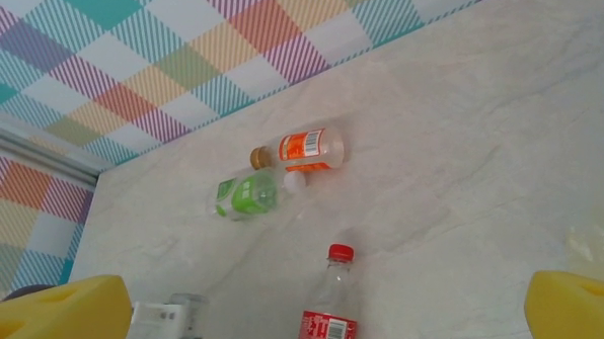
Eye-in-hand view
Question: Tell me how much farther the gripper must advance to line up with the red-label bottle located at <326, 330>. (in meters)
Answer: 0.221 m

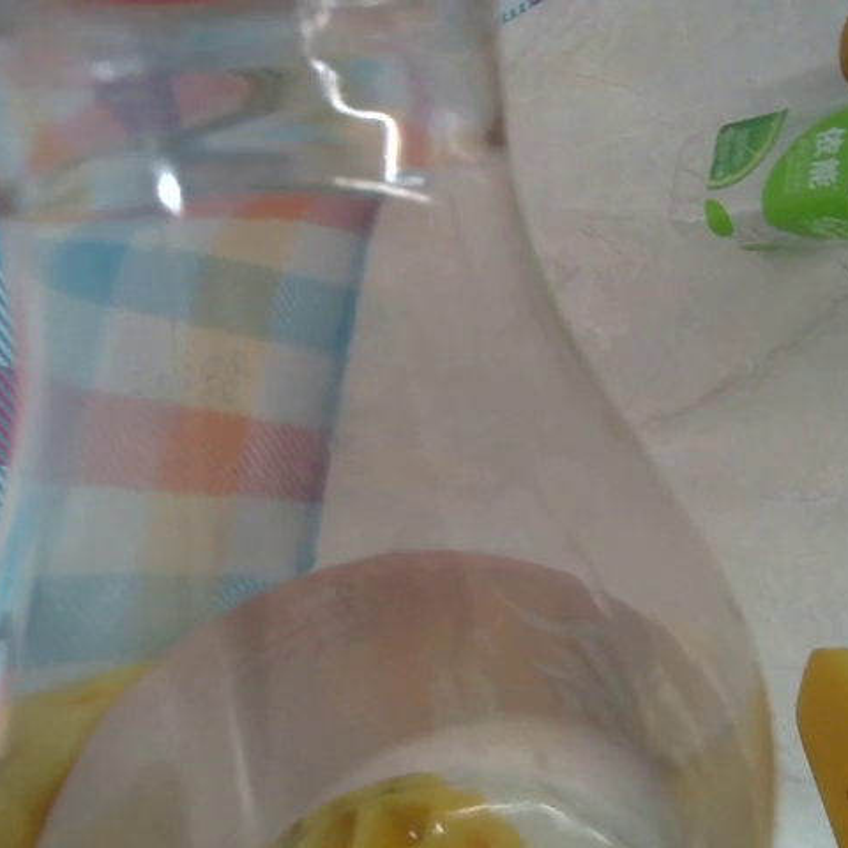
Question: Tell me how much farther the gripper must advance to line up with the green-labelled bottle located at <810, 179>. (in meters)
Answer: 0.253 m

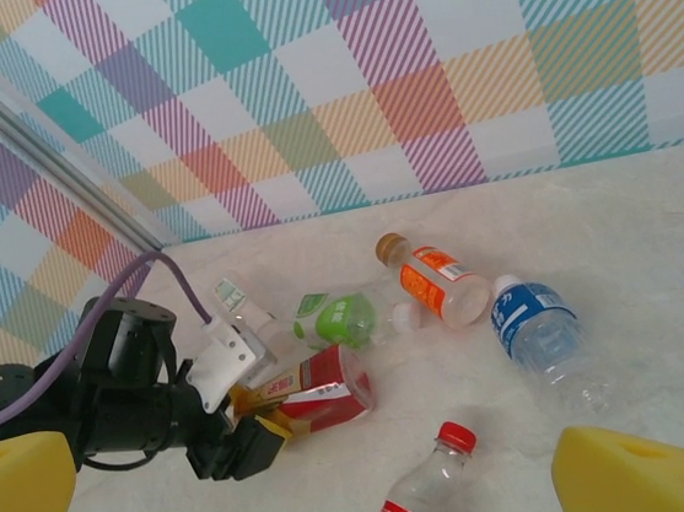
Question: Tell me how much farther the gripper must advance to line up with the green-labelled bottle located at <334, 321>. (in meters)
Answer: 0.383 m

